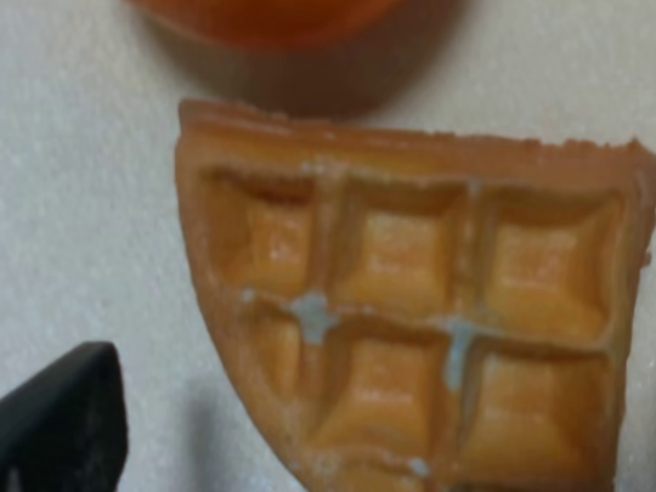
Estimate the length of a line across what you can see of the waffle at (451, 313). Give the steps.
Actual span ~ 6.7 cm
Opposite edges: (196, 291), (630, 330)
Span in pixels = sqrt((630 - 196)**2 + (330 - 291)**2) = 436 px
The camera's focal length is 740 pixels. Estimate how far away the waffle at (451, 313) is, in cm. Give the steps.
Depth = focal length * actual span / span in pixels = 740 * 6.7 / 436 = 11.4 cm
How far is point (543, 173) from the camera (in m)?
0.112
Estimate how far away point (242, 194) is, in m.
0.115
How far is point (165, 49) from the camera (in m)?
0.150
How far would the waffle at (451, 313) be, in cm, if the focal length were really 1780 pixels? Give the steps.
Depth = focal length * actual span / span in pixels = 1780 * 6.7 / 436 = 27.4 cm
